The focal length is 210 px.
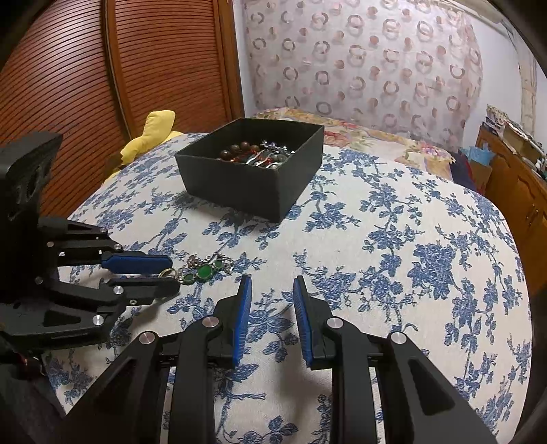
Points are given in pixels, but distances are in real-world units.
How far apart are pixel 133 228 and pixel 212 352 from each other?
0.209 m

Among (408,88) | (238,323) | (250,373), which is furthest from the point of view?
(408,88)

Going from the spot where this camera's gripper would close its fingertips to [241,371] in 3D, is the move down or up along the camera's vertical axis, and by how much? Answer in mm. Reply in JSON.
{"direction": "down", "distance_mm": 50}

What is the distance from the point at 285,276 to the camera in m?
0.155

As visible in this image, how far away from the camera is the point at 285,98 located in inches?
73.54

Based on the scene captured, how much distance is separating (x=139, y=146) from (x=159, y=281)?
61.0 centimetres

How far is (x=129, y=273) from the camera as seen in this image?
0.140 metres

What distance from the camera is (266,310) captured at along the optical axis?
137mm

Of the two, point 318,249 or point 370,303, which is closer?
point 370,303

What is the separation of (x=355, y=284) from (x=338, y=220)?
69 millimetres

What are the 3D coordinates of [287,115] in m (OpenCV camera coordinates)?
(0.095, -0.756, 1.234)

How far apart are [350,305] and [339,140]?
106.8cm

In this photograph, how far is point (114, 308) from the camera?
0.094m

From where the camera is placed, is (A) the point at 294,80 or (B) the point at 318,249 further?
(A) the point at 294,80

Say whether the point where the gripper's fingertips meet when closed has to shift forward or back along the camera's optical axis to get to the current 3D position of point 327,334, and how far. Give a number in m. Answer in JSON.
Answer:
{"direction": "back", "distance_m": 0.055}

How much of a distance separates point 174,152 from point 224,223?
10.08 inches

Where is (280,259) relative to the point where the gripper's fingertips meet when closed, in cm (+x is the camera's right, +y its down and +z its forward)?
(0.5, -1.3, 3.8)

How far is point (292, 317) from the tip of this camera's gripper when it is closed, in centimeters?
2.5

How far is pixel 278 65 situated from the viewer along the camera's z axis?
63.97 inches

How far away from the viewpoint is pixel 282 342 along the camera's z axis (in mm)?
120

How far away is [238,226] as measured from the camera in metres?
0.197

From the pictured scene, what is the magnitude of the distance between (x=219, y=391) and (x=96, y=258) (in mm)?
136

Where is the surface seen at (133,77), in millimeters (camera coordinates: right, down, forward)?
(-591, -652, 567)

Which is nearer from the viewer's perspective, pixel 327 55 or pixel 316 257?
pixel 316 257

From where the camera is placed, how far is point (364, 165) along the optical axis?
0.264 m

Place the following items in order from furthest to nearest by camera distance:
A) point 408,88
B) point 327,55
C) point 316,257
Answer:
1. point 327,55
2. point 408,88
3. point 316,257

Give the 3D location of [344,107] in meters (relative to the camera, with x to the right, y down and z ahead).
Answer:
(0.689, -1.174, 1.677)
